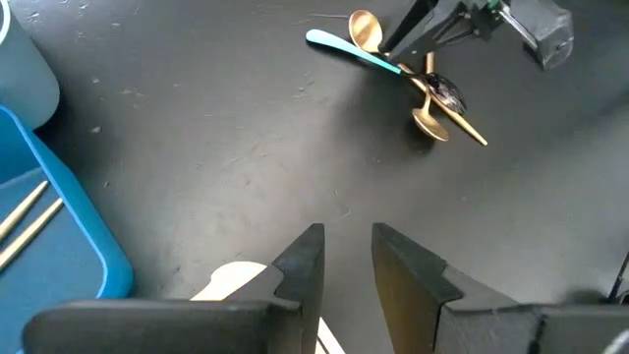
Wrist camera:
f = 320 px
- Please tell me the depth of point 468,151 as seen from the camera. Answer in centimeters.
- 29.8 centimetres
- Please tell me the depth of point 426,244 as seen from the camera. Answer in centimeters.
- 26.2 centimetres
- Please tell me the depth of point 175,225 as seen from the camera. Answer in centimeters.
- 22.7 centimetres
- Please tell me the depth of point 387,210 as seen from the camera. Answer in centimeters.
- 26.4 centimetres
